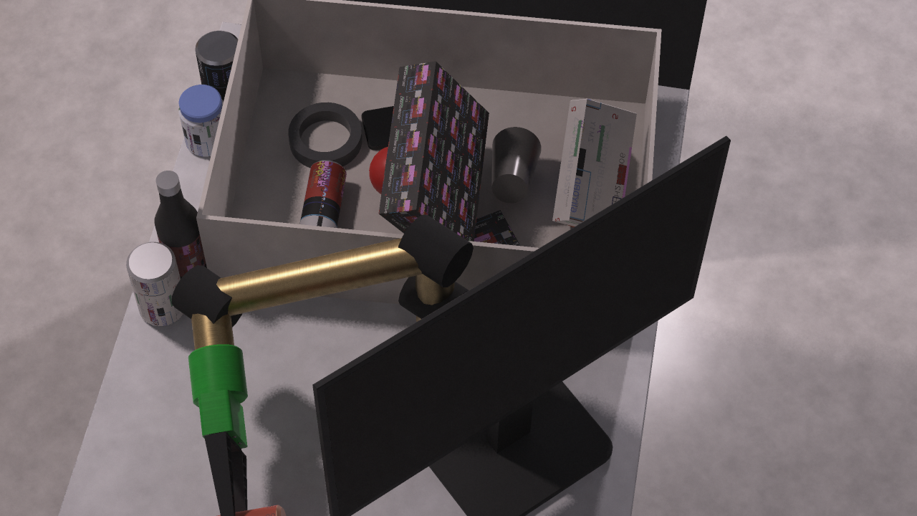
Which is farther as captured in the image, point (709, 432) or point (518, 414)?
point (709, 432)

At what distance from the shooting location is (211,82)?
99.56 inches

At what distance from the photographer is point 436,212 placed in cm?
232.1

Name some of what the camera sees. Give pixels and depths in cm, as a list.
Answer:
- can (154, 282): 229.3 cm

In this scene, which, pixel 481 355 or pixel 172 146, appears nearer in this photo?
pixel 481 355

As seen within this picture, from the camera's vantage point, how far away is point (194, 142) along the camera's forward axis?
251.9 cm

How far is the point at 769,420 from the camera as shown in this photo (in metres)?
3.302

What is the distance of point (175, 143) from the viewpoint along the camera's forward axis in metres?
3.646

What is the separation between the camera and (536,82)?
259.3 centimetres

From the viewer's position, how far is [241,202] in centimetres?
250.3

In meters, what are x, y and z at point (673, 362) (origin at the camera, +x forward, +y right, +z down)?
(3.369, 0.422, 0.204)

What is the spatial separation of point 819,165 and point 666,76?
2.527 feet

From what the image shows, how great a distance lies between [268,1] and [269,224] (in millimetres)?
399

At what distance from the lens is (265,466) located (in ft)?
7.476

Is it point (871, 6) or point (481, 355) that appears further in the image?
point (871, 6)

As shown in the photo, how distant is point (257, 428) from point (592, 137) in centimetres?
60.7

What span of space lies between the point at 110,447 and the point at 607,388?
67.4cm

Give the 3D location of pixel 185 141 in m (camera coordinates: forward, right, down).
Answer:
(2.539, -0.403, -0.172)
